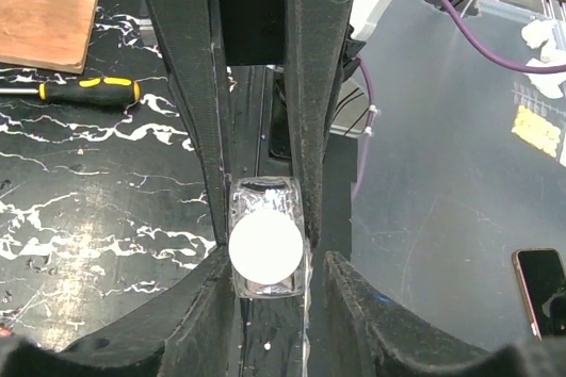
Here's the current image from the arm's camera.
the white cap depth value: 0.097 m
